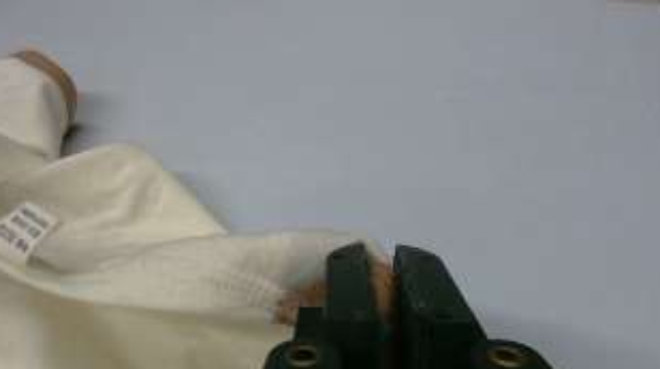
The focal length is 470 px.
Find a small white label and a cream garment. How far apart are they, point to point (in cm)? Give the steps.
Small white label: at (22, 227), depth ≈ 18.1 cm
Cream garment: at (112, 321), depth ≈ 16.3 cm
Offset across the image ≈ 5.6 cm
Depth offset = 18.1 - 16.3 = 1.8 cm
Total distance = √(offset across the image² + depth offset²) = √(5.6² + 1.8²) = 5.9 cm
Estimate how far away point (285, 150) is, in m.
0.241
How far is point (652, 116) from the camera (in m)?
0.229
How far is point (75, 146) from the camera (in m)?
0.261
